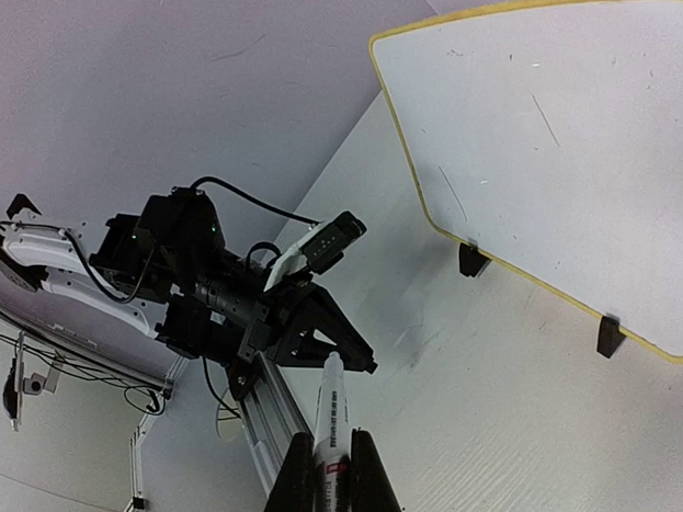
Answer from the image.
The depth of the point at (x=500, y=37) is 17.6 centimeters.
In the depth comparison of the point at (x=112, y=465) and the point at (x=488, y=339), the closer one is the point at (x=488, y=339).
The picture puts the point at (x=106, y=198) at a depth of 60.2 centimeters.
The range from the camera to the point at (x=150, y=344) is 74.2 centimeters.
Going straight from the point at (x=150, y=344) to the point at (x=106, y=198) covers 33.3 centimeters.
